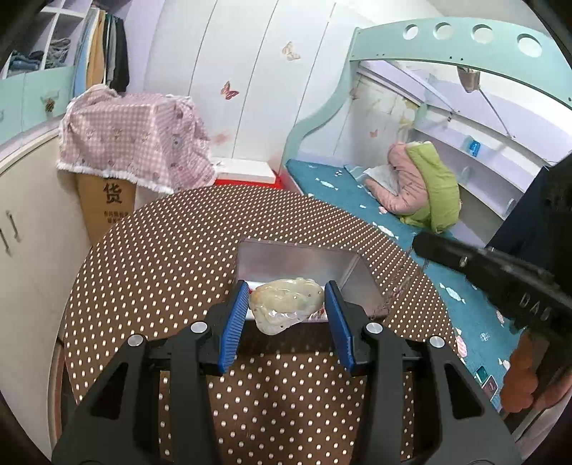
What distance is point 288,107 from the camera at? 1416 mm
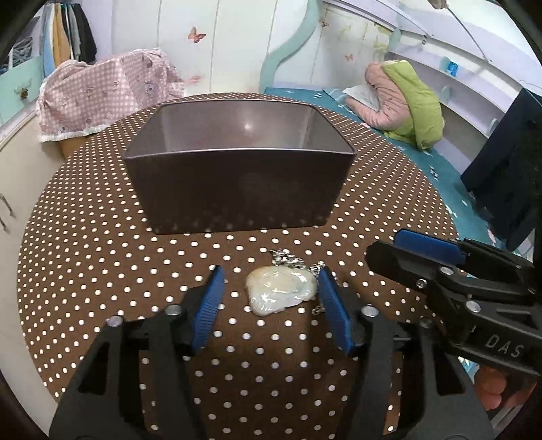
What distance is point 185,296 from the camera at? 84 mm
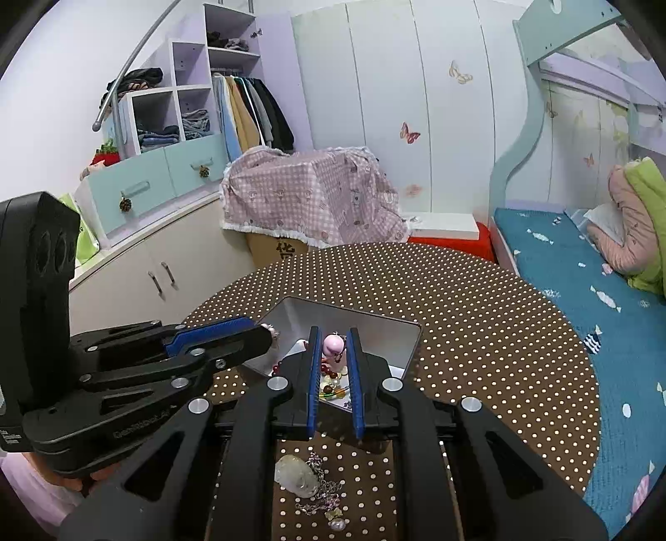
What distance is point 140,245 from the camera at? 735 mm
